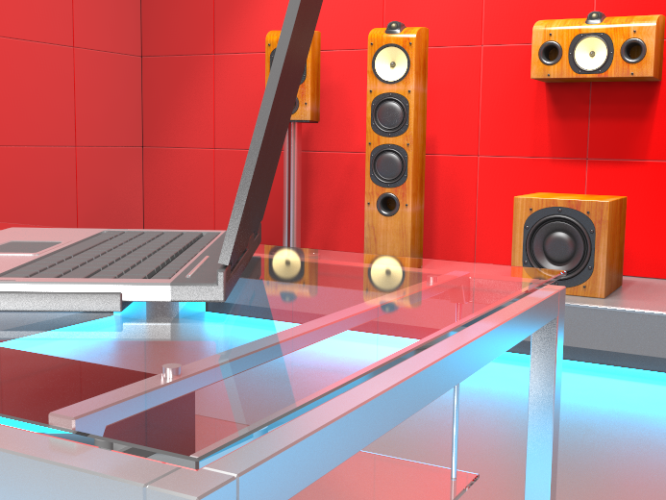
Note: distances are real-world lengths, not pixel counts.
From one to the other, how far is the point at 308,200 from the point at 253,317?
12.6ft

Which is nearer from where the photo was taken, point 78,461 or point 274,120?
point 78,461

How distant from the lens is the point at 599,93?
3610 mm

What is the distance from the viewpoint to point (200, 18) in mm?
4585

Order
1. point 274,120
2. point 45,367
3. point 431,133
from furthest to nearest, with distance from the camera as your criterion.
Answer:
point 431,133, point 274,120, point 45,367

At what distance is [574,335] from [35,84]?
2812 mm

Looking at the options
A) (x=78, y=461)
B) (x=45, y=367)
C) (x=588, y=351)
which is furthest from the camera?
(x=588, y=351)

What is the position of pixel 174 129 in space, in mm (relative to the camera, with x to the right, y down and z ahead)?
(-873, -666, 4750)

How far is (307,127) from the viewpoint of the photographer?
4.33 metres

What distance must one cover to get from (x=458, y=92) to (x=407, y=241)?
84 centimetres

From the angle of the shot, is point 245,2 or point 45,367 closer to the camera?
point 45,367

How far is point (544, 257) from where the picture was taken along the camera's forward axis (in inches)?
126

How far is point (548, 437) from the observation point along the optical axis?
2.59ft

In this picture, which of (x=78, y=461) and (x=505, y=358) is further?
(x=505, y=358)

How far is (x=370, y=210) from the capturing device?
3577mm

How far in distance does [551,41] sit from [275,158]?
292 cm

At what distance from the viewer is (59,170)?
436cm

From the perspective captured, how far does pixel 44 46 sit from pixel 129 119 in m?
0.67

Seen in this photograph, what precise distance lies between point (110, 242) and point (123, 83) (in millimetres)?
4120

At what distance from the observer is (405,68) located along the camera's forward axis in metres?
3.46

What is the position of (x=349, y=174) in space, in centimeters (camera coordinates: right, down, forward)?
(8, -38, 424)

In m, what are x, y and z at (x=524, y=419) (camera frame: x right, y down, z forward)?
(0.57, 0.50, 2.50)

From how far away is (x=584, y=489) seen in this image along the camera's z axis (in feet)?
6.53
